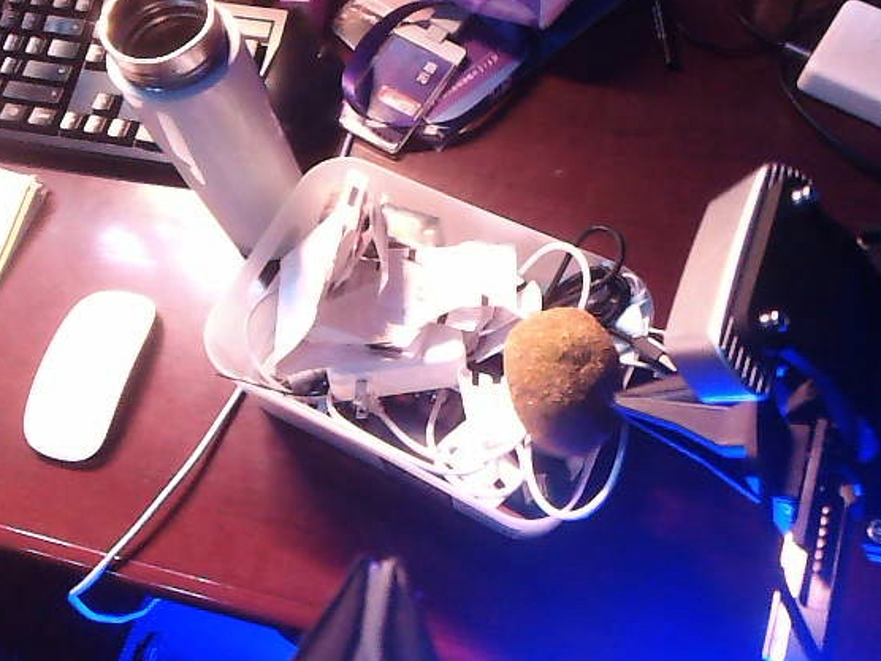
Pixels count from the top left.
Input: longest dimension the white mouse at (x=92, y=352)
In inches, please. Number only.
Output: 4.5
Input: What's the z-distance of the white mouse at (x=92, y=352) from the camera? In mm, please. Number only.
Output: 477
